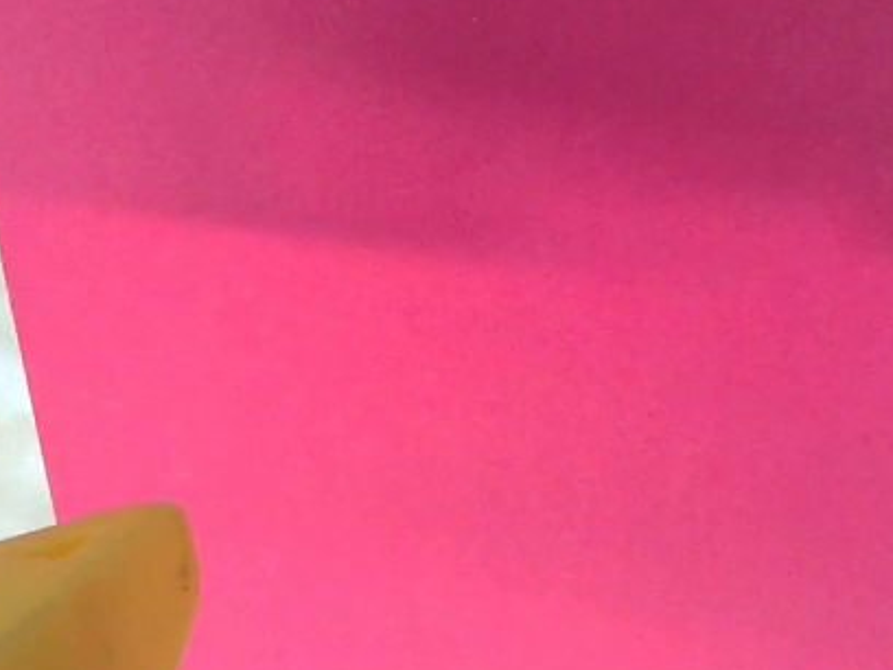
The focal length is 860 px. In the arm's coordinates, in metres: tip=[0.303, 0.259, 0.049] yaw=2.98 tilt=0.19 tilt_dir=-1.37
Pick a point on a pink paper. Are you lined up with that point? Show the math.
Pink paper: pixel (567, 200)
Going straight down, the gripper lands at: (581, 376)
Offset right in the image ~ -0.002 m
Offset up in the image ~ 0.028 m
Image right, in the arm's axes = (cos(yaw), sin(yaw)) = (cos(2.98), sin(2.98)) = (-0.987, 0.161)
Image up, in the arm's axes = (-sin(yaw), cos(yaw)) = (-0.161, -0.987)
Move = offset right * image right + offset up * image up = -0.002 * (-0.987, 0.161) + 0.028 * (-0.161, -0.987) = (-0.003, -0.028) m
Target = tip + move = (0.303, 0.259) + (-0.003, -0.028) = (0.300, 0.231) m
Distance to move = sqrt((-0.003)**2 + (-0.028)**2) = 0.028 m
Lined up (within 0.02 m)? 0.028 >= 0.02, so no
